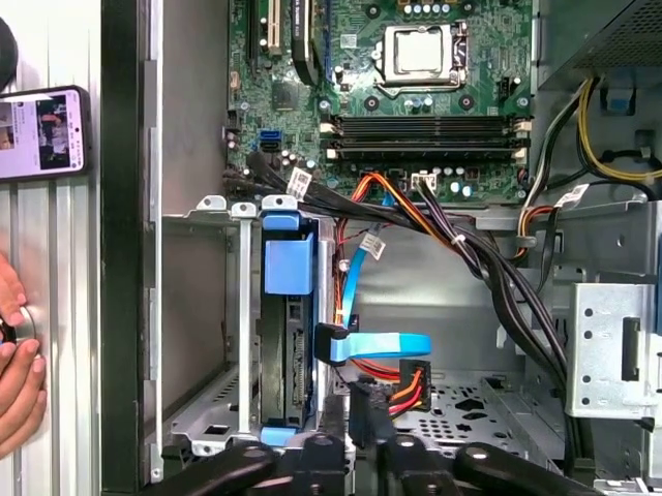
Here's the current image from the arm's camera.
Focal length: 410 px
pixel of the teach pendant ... teach pendant not visible
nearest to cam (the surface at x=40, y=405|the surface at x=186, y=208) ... the surface at x=186, y=208
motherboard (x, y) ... x=413, y=93
